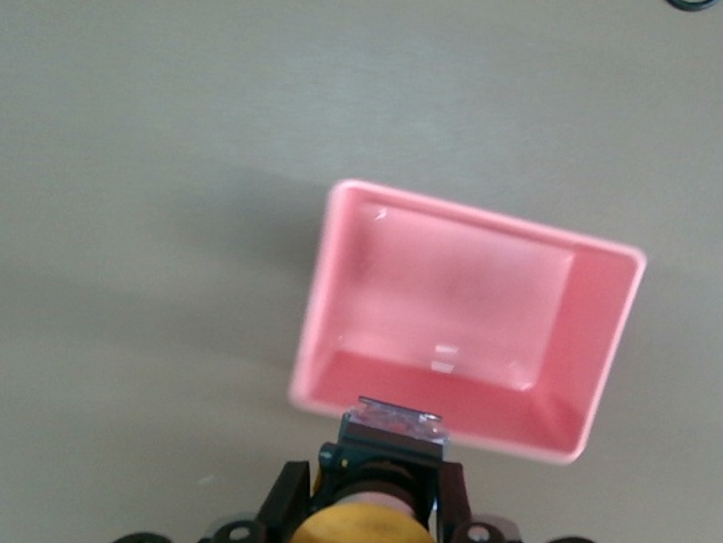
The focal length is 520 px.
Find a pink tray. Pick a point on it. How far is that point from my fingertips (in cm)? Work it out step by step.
Where the fingertips would meet: at (375, 494), depth ≈ 16.4 cm
Pink tray: at (476, 317), depth ≈ 30.8 cm
Ahead = object depth − fingertip depth = 30.8 − 16.4 = 14.4 cm
Right of the fingertips ≈ 5.0 cm
Down from the fingertips ≈ -5.3 cm
Distance = √(ahead² + right² + down²) = √(14.4² + 5.0² + (-5.3)²) = 16.1 cm
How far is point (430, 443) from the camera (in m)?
0.163
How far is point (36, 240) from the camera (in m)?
0.292
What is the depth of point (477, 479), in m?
0.334
